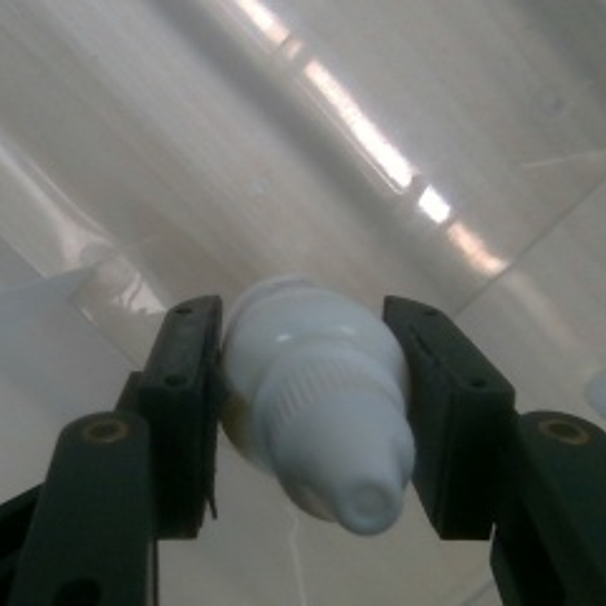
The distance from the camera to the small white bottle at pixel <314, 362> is 7.6 centimetres.
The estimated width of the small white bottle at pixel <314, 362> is 2.7 centimetres.
